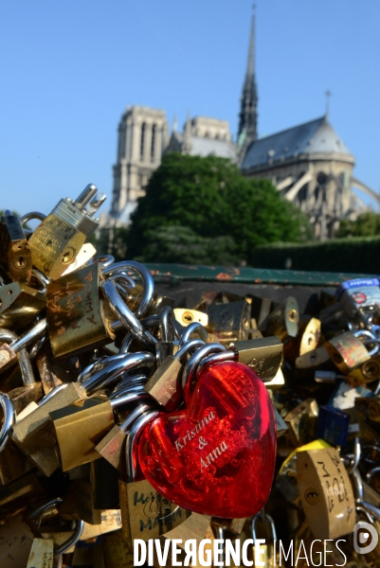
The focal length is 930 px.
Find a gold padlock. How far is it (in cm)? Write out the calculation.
Pixel: (78, 312)
Opposite edges: (75, 352), (81, 268)
Span in the image = sqrt((81 - 75)^2 + (352 - 268)^2) = 84 px
True span: about 4.2 cm
Distance = focal length * true span / span in the image = 930 * 4.2 / 84 = 46.5 cm
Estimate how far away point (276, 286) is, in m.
0.731
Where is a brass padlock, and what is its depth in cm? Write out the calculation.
Pixel: (144, 497)
Opposite edges: (134, 423), (151, 538)
Span in the image = sqrt((151 - 134)^2 + (538 - 423)^2) = 116 px
True span: about 5.1 cm
Distance = focal length * true span / span in the image = 930 * 5.1 / 116 = 40.9 cm
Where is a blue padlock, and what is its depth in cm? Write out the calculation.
Pixel: (333, 425)
Opposite edges: (326, 406), (339, 445)
Span in the image = sqrt((339 - 326)^2 + (445 - 406)^2) = 41 px
True span: about 2.3 cm
Distance = focal length * true span / span in the image = 930 * 2.3 / 41 = 52.2 cm
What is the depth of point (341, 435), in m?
0.524
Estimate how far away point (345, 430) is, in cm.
52.4
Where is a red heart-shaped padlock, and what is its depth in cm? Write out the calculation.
Pixel: (214, 445)
Opposite edges: (188, 507), (248, 367)
Span in the image = sqrt((248 - 188)^2 + (507 - 367)^2) = 152 px
True span: about 6.5 cm
Distance = focal length * true span / span in the image = 930 * 6.5 / 152 = 39.8 cm
